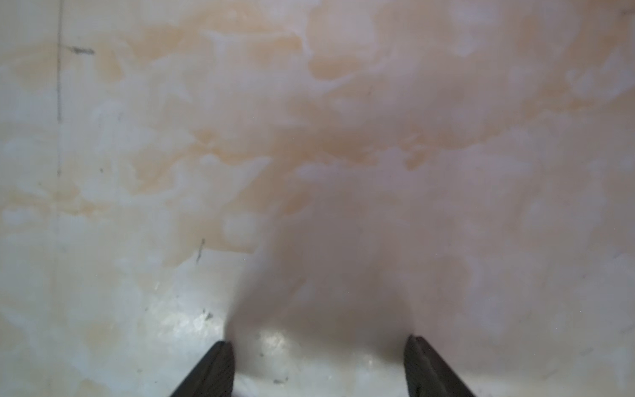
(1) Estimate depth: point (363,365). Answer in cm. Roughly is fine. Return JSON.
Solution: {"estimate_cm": 10}
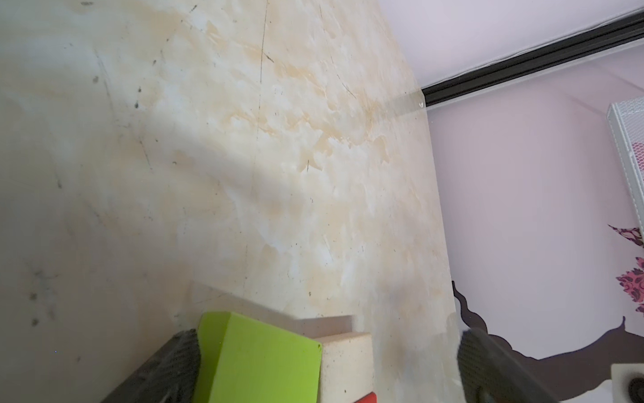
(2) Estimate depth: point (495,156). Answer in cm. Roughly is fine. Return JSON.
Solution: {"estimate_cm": 60}
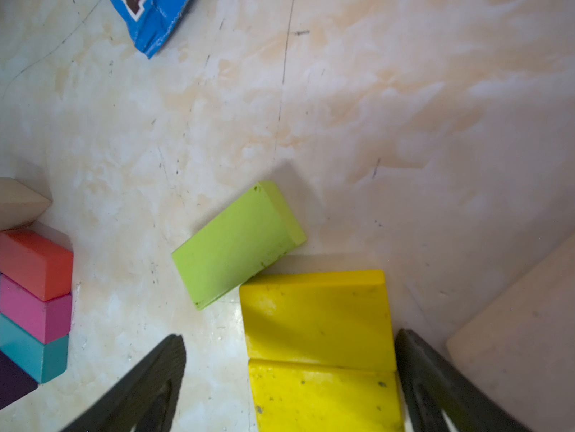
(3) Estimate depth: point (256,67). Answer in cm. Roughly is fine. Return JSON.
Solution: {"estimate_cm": 11}
